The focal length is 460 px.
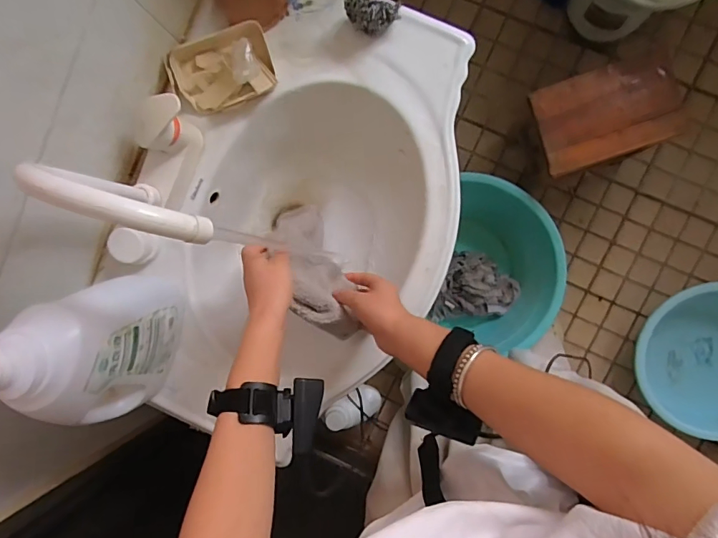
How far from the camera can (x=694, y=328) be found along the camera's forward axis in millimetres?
1263

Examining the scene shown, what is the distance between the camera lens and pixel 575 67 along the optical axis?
1.300m

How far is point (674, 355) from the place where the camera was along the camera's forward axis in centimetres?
125.0

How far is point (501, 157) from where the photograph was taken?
4.428 ft

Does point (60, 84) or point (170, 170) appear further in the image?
point (170, 170)

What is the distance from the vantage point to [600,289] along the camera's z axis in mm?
1285

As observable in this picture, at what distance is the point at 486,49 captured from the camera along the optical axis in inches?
52.79

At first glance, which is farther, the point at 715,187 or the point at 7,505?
the point at 715,187

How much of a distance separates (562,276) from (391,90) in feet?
2.402

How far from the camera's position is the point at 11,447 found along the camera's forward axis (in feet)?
1.901

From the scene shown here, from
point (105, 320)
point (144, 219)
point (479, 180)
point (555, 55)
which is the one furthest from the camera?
point (555, 55)

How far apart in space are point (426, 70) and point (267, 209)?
0.994 ft

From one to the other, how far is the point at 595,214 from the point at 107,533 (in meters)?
1.340

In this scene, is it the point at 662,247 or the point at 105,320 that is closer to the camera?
the point at 105,320

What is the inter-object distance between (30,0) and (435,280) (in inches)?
19.22

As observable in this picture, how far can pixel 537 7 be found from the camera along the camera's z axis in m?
1.347

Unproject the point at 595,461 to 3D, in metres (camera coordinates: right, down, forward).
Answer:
(0.155, 0.127, 0.297)

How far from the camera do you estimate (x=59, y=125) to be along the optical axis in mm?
482

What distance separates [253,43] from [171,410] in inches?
19.08

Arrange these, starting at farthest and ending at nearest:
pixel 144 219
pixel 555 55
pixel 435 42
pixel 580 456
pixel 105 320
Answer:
1. pixel 555 55
2. pixel 435 42
3. pixel 105 320
4. pixel 144 219
5. pixel 580 456

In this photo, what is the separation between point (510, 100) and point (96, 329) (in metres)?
1.263

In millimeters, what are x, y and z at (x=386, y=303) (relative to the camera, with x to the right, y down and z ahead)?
(28, 37, 479)

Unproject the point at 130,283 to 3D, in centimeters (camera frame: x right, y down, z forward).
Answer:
(-27.2, 1.8, 54.2)
